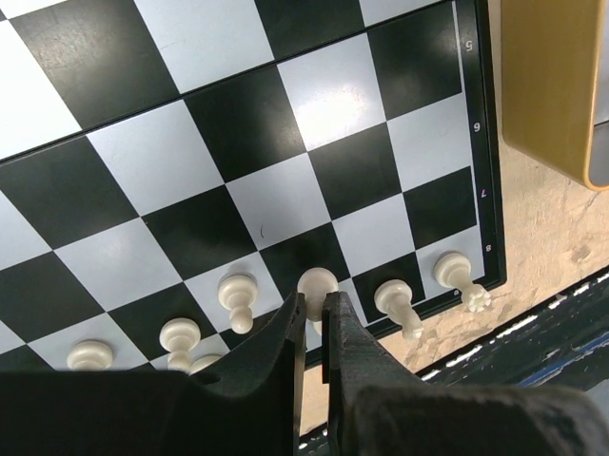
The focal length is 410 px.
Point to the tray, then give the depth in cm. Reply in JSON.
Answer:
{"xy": [543, 85], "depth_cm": 14.0}

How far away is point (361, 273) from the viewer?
0.595ft

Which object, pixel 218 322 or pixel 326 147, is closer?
pixel 326 147

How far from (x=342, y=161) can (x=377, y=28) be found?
0.047 meters

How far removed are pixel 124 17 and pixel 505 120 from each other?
0.482 feet

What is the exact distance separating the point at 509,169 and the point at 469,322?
0.099 meters

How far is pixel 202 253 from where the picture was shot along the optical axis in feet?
0.527

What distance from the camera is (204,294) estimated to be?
170 mm

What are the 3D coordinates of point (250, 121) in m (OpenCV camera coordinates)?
(-0.018, -0.036, 0.140)

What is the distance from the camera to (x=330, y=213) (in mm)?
163

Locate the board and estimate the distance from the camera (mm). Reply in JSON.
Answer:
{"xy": [221, 142], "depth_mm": 141}

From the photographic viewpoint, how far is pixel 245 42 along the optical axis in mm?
128

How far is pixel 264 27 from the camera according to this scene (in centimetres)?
12.7

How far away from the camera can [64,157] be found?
5.28 inches

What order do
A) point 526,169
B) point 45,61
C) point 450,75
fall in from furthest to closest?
point 526,169 > point 450,75 > point 45,61

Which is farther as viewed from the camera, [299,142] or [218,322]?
[218,322]

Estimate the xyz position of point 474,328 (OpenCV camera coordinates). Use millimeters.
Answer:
(105, 62, 242)

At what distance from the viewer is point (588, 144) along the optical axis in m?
0.130

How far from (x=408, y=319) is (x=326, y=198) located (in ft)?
0.200
